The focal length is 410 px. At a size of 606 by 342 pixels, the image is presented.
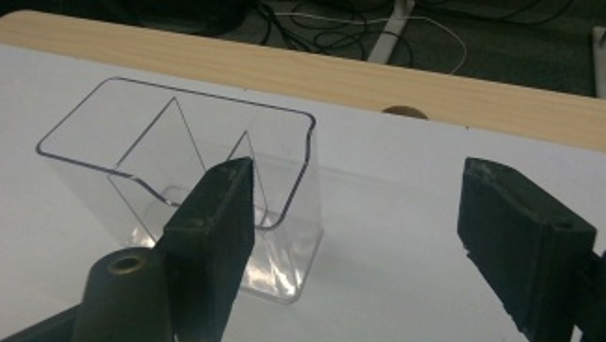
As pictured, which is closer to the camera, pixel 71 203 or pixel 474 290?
pixel 474 290

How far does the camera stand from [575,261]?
68 mm

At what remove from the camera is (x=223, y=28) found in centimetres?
167.4

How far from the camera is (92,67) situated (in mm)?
425

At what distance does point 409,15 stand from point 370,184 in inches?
62.57

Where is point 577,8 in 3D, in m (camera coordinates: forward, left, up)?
(1.641, -1.166, 0.692)

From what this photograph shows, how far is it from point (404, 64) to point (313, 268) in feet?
4.43

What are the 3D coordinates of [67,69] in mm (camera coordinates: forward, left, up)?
(425, 243, 105)

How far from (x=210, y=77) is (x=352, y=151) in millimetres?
193

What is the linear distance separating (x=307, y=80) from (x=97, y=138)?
23.9 cm

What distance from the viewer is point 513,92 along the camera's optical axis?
1.265 ft

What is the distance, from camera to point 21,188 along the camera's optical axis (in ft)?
1.06

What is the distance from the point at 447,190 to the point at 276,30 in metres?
1.54

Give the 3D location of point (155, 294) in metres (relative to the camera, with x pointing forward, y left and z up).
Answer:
(0.062, 0.022, -0.018)

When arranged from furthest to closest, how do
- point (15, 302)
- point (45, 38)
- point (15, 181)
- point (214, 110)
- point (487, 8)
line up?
1. point (487, 8)
2. point (45, 38)
3. point (15, 181)
4. point (15, 302)
5. point (214, 110)

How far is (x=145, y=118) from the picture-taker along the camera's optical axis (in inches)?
9.02

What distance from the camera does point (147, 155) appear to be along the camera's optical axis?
224mm

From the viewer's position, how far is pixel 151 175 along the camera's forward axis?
22.8 centimetres

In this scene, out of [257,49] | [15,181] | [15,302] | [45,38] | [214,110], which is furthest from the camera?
[45,38]

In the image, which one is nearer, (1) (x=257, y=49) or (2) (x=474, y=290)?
(2) (x=474, y=290)

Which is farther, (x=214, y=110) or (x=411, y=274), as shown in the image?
(x=411, y=274)

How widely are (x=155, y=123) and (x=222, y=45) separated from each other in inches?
10.59

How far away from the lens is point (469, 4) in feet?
5.62
